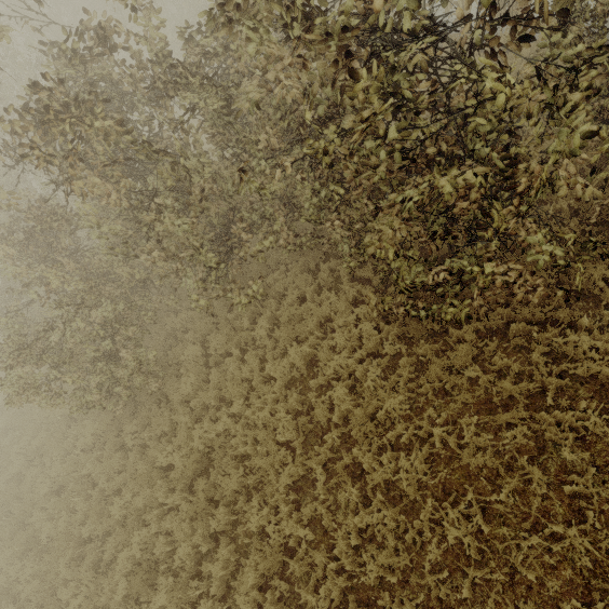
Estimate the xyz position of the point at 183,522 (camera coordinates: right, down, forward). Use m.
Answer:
(-2.68, 4.81, 7.41)

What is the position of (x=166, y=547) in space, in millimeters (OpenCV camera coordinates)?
(-3024, 5361, 7361)

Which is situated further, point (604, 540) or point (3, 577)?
point (3, 577)

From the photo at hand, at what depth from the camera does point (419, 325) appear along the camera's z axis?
682 centimetres

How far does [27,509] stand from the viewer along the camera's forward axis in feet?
34.1

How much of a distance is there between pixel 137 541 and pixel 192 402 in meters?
3.22

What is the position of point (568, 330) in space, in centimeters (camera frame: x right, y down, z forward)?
(415, 43, 538)

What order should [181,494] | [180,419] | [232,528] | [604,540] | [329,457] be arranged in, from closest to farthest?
[604,540] → [329,457] → [232,528] → [181,494] → [180,419]

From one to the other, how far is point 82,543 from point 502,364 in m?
11.2

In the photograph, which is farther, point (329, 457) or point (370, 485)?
point (329, 457)

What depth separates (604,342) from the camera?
17.5ft

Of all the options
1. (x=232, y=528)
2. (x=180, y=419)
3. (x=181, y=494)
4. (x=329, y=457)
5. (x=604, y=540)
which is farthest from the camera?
(x=180, y=419)

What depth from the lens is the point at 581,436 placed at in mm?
5092

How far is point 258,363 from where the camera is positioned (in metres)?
8.91

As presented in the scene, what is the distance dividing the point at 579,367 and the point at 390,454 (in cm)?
327

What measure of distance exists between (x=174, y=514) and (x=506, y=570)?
6.71m

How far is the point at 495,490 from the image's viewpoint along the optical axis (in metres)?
5.27

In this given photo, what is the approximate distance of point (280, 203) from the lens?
8.95 m

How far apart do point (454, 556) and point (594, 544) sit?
1836 mm

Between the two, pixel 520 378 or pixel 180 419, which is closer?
pixel 520 378

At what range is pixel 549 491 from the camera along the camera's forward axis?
4.95 m

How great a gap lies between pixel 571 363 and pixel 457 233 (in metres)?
3.01

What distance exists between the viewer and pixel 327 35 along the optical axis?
115 inches
